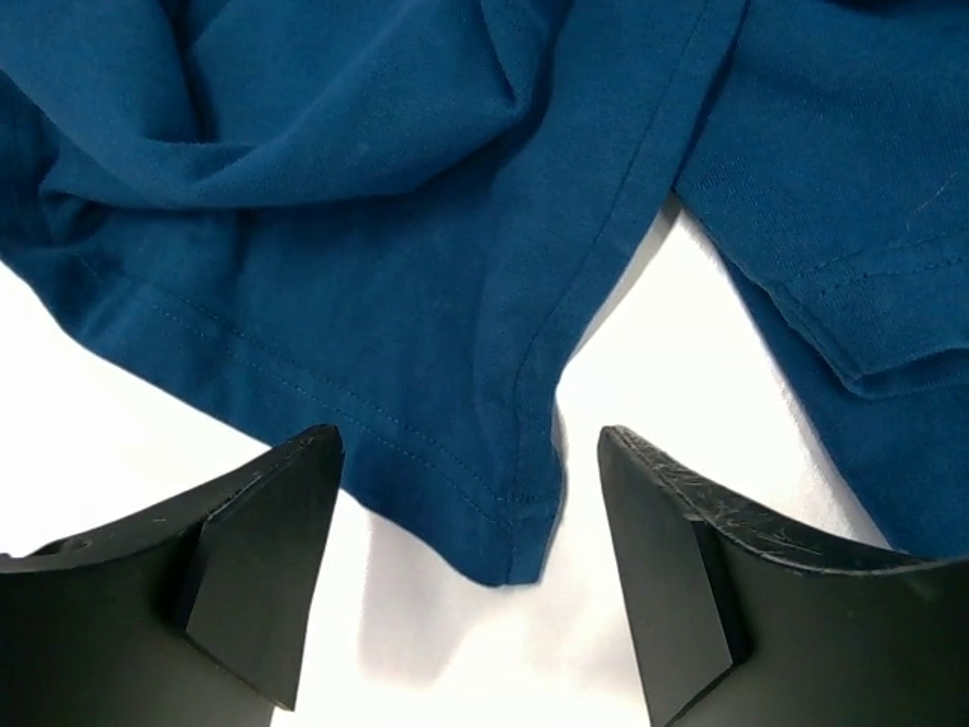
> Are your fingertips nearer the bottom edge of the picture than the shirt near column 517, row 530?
no
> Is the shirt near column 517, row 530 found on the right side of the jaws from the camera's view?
yes
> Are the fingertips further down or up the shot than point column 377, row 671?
up
